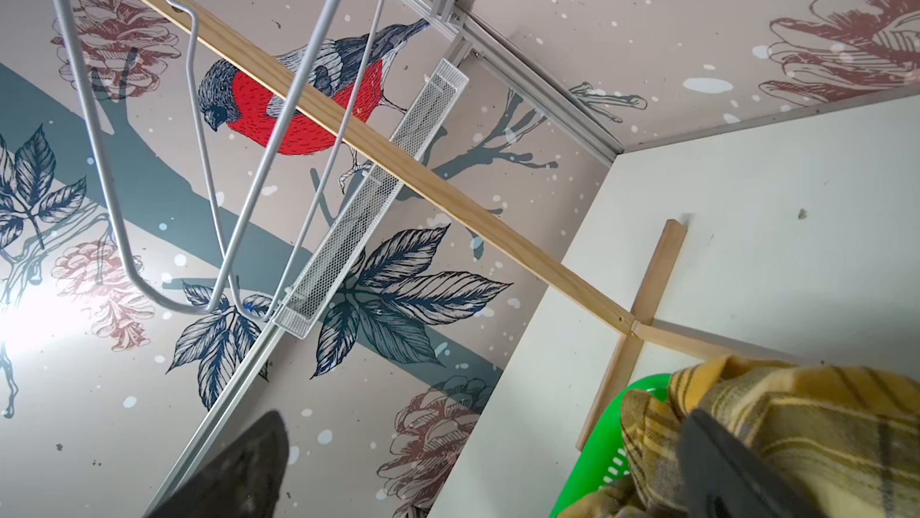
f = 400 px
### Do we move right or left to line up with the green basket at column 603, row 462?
right

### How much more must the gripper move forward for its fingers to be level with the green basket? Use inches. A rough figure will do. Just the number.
5

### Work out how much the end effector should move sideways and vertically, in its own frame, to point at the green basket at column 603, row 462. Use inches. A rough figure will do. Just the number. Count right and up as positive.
[4, -8]

